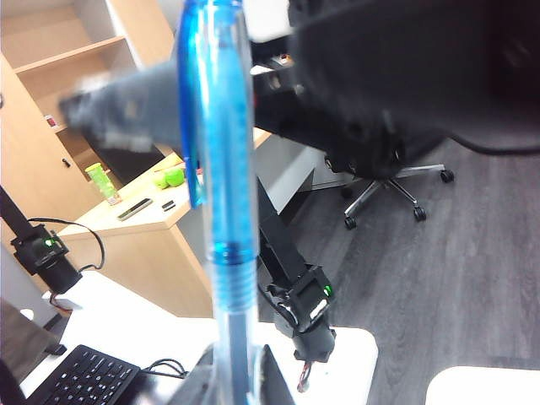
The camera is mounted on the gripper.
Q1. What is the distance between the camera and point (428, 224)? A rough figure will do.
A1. 1.8 m

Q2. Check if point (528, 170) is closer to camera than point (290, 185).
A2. Yes

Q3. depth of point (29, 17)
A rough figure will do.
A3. 2.3 m

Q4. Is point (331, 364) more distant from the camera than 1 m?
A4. No

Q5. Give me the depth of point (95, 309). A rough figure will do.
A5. 0.7 m

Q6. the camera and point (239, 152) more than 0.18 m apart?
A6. No

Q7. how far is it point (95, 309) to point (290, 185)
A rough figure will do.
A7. 1.7 m

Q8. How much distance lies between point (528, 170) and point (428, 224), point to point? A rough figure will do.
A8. 0.6 m

